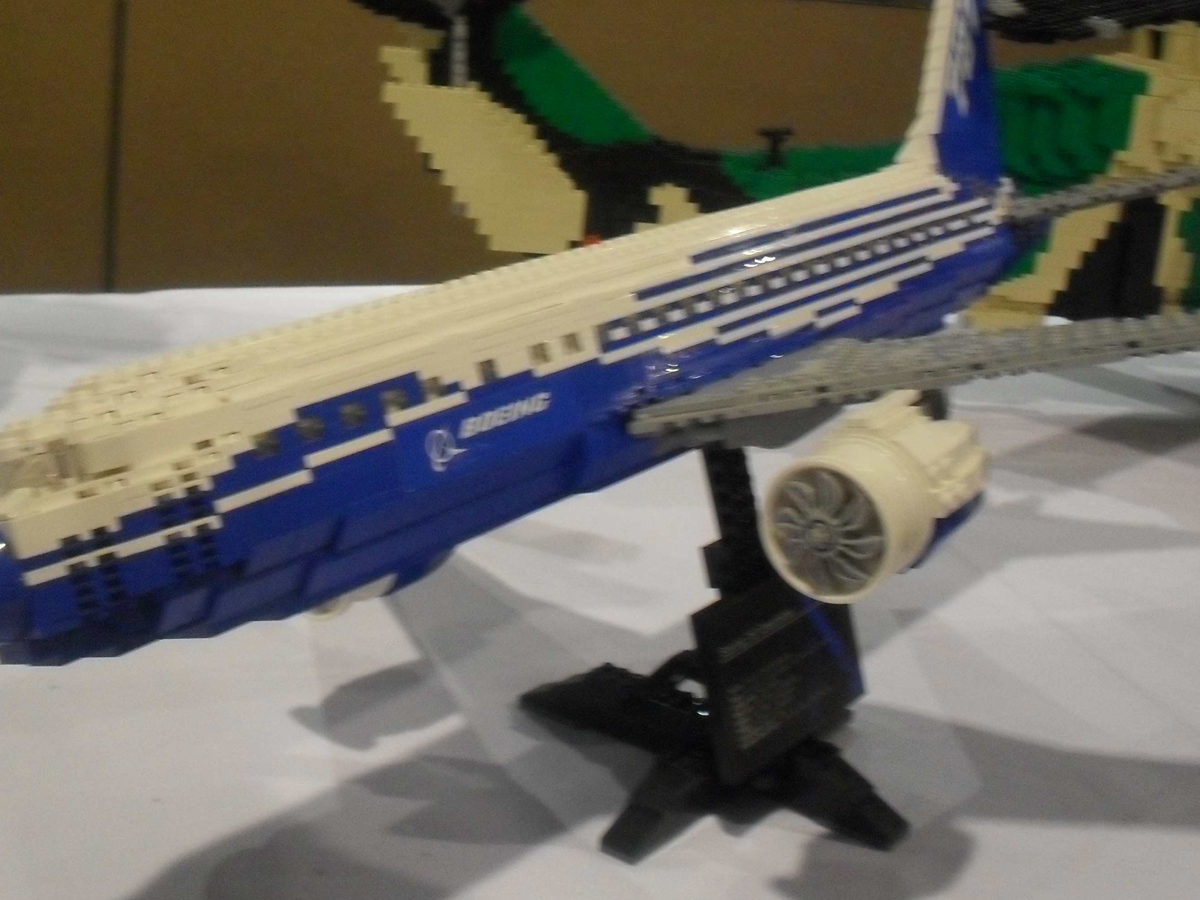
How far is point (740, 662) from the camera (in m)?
0.574
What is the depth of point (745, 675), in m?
0.574
